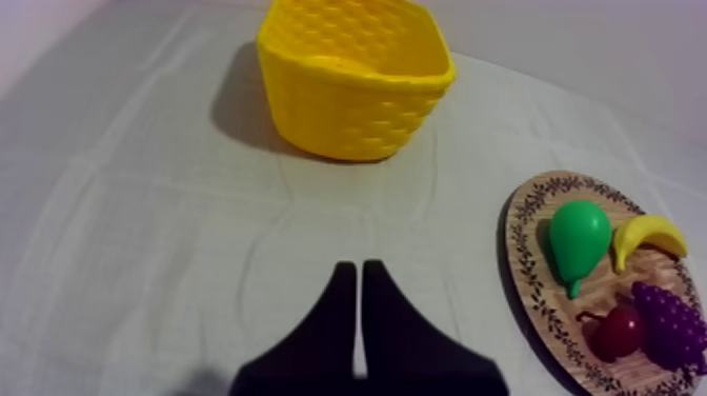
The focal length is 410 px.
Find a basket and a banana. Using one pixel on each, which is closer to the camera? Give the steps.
Basket: pixel (371, 93), depth ≈ 34.2 cm
Banana: pixel (646, 229), depth ≈ 41.2 cm
Depths: 34.2 < 41.2
Closer to the camera: basket
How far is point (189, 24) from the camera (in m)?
0.58
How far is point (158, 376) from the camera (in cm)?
23.6
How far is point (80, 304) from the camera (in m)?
0.25
